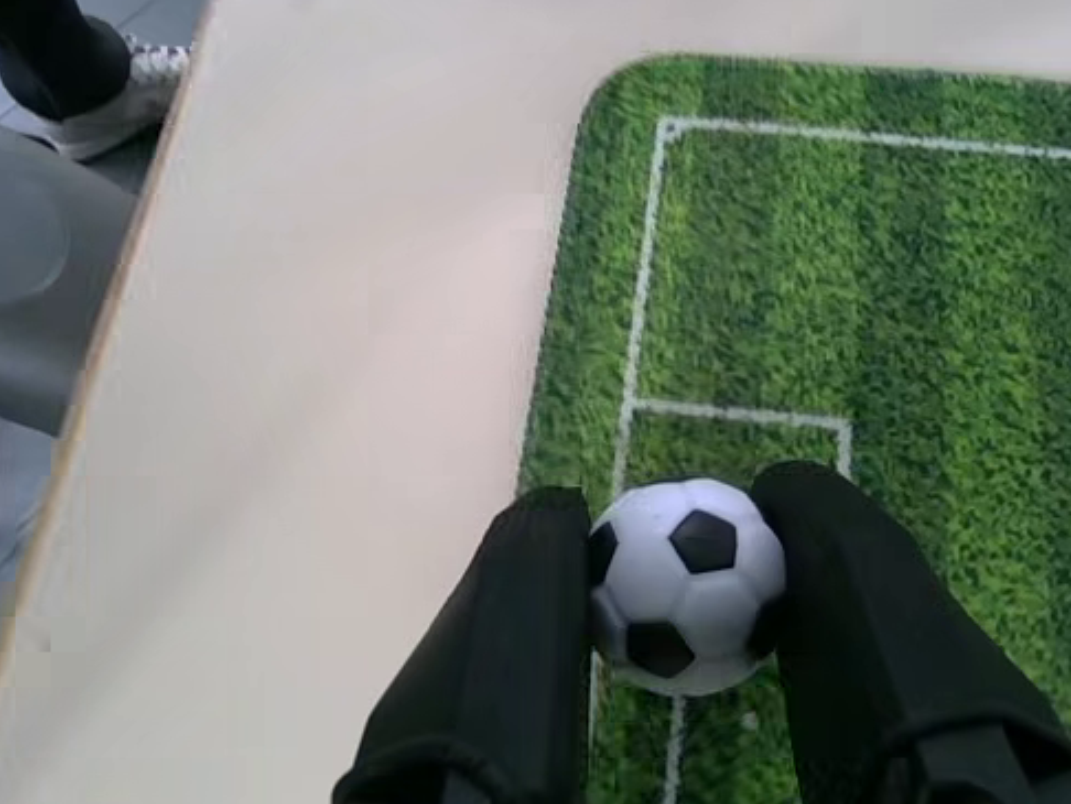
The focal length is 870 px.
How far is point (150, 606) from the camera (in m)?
0.121
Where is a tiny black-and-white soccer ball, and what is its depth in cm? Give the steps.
Location: (688, 587)
Endpoints: (688, 481), (688, 694)
Span in the image = 694 - 481 = 213 px
Physical span: about 2.2 cm
Distance = focal length * physical span / span in the image = 870 * 2.2 / 213 = 9.0 cm
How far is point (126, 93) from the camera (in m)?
0.885
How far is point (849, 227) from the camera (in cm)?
13.9
